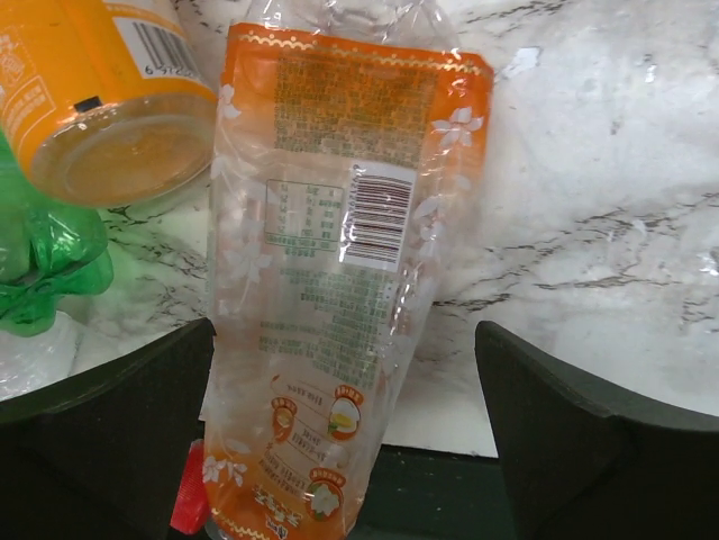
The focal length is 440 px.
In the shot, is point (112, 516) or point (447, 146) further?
point (447, 146)

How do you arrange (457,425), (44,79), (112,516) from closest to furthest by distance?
(112,516) < (44,79) < (457,425)

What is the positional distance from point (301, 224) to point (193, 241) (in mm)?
71

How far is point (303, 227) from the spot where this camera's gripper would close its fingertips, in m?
0.04

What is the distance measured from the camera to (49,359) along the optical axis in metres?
0.20

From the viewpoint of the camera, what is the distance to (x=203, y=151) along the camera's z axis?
15.5 centimetres

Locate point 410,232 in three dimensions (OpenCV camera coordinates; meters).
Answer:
(0.015, -0.014, 0.143)

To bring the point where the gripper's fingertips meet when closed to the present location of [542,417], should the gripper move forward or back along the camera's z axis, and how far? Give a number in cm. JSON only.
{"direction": "back", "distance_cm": 5.5}

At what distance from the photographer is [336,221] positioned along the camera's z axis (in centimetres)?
14.2

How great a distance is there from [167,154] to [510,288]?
0.428 feet

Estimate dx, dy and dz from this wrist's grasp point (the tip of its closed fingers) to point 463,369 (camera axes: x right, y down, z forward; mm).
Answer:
(47, 19, 29)

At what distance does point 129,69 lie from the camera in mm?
118

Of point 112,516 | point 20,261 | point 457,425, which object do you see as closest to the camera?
point 112,516

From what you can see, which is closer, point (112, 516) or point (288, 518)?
point (112, 516)

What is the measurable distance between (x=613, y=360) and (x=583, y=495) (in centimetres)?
10.4

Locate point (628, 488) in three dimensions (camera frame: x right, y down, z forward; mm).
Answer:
(39, 31, 64)

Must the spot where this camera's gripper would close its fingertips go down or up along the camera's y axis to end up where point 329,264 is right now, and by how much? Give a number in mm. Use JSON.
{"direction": "up", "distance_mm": 22}

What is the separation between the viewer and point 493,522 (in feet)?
0.63

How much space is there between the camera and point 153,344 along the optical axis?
11.8 centimetres

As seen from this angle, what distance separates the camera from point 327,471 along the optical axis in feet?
0.49

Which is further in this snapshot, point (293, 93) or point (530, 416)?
point (293, 93)

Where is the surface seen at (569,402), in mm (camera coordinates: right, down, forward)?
(39, 24, 82)

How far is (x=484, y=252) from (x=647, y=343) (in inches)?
2.69

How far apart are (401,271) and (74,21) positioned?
11.5cm

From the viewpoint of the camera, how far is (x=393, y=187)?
0.461 ft

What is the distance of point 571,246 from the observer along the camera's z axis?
0.16 metres

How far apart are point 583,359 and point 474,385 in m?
0.04
